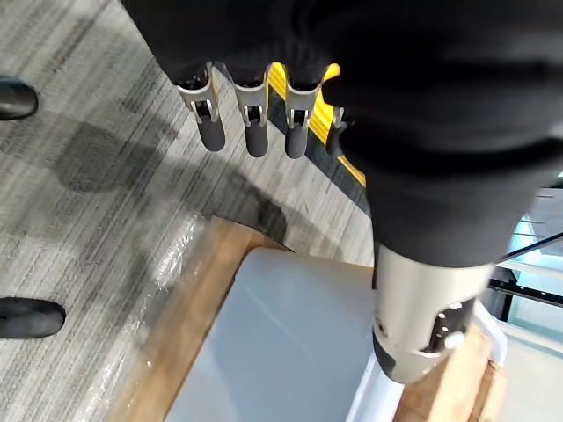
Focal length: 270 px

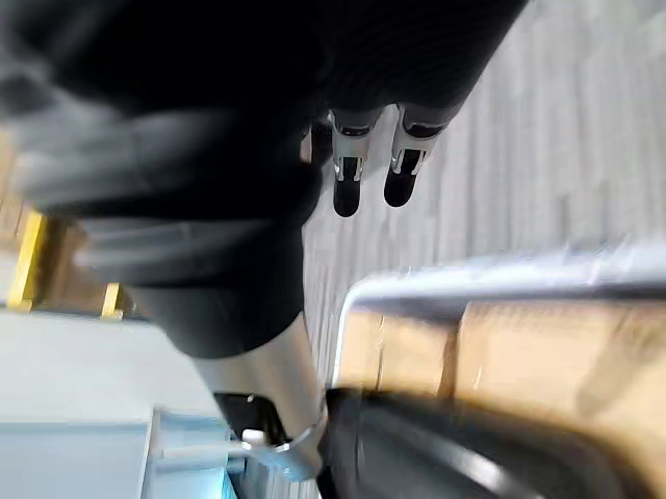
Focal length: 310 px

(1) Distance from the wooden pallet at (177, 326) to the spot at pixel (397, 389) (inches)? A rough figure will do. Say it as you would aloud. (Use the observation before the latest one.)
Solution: Seventeen inches.
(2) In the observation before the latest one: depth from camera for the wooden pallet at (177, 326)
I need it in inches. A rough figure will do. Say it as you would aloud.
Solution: Twenty inches.
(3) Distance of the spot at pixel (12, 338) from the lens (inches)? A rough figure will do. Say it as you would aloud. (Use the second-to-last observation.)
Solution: Fifteen inches.
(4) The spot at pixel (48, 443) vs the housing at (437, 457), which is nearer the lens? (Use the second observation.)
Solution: The housing at (437, 457).
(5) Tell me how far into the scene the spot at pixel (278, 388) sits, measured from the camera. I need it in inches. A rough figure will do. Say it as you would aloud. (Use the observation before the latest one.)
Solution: Twelve inches.
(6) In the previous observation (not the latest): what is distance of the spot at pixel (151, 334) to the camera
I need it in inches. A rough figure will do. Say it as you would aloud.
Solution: Nineteen inches.
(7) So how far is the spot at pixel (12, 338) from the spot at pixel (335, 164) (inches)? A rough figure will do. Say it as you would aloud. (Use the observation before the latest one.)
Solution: Twenty-nine inches.
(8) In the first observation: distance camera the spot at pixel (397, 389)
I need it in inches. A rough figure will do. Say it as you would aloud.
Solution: Nine inches.
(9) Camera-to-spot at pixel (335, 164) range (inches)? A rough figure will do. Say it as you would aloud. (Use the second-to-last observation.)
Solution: Twenty-nine inches.
